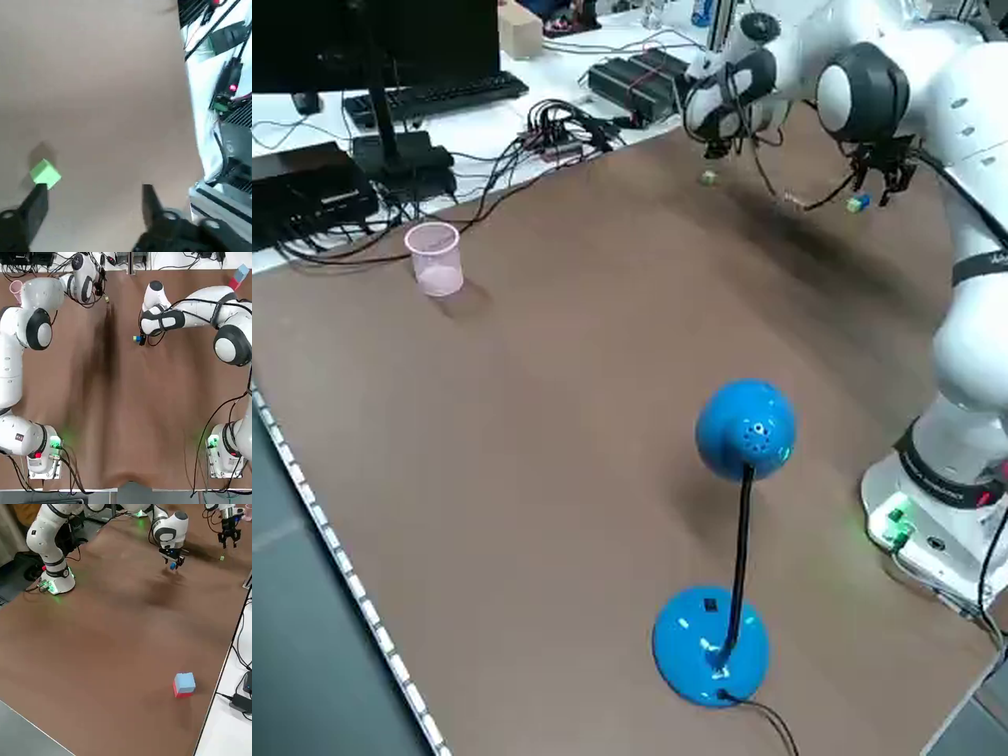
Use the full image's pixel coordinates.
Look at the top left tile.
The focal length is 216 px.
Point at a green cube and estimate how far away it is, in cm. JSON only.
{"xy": [45, 173], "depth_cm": 19.5}
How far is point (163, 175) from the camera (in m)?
0.317
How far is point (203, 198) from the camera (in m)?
0.327
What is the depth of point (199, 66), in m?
0.305
